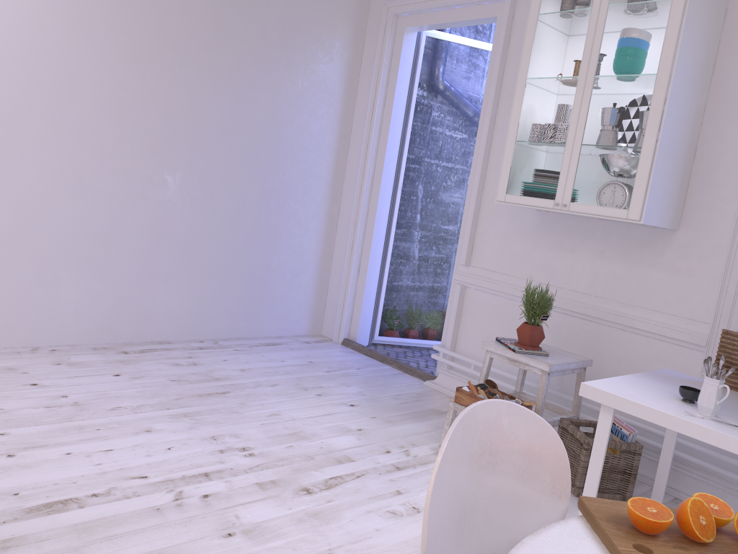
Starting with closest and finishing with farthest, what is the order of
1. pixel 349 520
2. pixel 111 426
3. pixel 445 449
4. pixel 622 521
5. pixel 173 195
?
pixel 445 449 → pixel 622 521 → pixel 349 520 → pixel 111 426 → pixel 173 195

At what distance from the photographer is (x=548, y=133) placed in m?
3.20

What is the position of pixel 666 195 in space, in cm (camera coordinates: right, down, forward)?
(137, -38, 295)

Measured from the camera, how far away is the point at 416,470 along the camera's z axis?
2.86 metres

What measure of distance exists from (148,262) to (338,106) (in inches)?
72.3

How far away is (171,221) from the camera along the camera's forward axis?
414 cm

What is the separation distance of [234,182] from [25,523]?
2.77 metres

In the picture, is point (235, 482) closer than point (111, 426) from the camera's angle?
Yes

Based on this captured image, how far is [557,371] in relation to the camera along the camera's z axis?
120 inches

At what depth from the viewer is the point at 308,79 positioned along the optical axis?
15.1ft

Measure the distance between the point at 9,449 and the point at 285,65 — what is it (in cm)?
303

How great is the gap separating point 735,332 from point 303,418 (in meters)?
2.01

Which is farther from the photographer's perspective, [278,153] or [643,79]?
[278,153]

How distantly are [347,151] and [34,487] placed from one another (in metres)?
3.37

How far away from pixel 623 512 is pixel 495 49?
11.0 ft

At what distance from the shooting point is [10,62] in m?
3.38

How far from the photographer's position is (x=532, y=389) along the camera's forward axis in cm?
369

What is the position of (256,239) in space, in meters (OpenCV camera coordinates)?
(-0.81, -0.27, 4.59)

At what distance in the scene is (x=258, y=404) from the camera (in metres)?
3.38

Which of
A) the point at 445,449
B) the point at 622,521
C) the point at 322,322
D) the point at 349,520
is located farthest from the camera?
the point at 322,322

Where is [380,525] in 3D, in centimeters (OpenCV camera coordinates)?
(4, 91, 234)

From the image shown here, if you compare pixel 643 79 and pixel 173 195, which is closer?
pixel 643 79

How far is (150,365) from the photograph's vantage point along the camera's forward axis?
374 centimetres
